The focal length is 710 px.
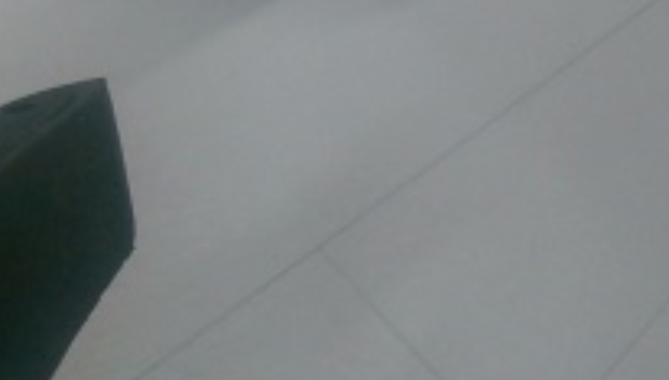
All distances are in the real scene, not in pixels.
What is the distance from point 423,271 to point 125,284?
0.091 meters

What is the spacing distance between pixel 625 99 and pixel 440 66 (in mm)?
80

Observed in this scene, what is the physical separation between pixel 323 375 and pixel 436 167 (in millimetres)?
86

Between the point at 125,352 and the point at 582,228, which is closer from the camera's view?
the point at 125,352

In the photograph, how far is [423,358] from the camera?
0.217 meters

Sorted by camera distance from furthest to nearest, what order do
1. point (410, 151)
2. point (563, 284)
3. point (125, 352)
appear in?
point (410, 151) > point (563, 284) > point (125, 352)

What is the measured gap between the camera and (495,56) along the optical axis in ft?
0.935

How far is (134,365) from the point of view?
0.208 m

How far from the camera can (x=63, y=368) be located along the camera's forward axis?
20.6 cm

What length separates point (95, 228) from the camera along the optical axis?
0.272 feet

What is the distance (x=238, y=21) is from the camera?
0.915 ft

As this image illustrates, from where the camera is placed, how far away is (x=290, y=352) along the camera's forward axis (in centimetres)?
21.4

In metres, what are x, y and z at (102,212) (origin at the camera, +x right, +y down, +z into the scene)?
(-0.025, 0.002, 0.084)

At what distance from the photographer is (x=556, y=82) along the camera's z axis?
282 mm

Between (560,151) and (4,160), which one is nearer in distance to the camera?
(4,160)

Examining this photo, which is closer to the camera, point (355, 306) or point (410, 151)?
point (355, 306)

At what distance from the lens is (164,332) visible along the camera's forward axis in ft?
0.701

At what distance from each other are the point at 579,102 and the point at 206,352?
173 millimetres

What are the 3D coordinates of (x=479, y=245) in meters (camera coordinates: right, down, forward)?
(0.050, 0.019, 0.239)

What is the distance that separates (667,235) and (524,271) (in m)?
0.061

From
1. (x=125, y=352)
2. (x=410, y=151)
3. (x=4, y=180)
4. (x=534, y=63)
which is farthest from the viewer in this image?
(x=534, y=63)

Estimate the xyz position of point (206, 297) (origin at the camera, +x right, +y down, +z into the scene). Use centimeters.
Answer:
(-3.7, 3.2, 22.1)
